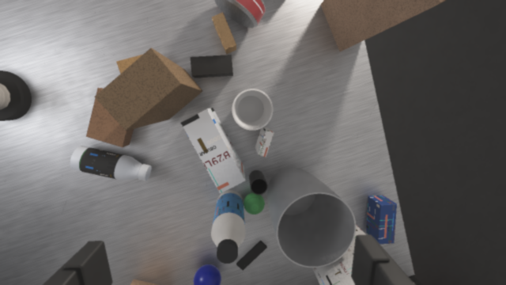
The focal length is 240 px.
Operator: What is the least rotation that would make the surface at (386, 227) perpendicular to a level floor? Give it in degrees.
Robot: 90
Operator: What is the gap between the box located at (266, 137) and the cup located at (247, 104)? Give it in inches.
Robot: 0.2
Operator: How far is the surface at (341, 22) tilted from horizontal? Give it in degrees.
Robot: 90
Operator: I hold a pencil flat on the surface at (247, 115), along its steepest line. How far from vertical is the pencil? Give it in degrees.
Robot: 90
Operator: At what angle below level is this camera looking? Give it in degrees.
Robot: 80
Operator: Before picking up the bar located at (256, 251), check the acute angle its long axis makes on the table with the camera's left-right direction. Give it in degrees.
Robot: 45
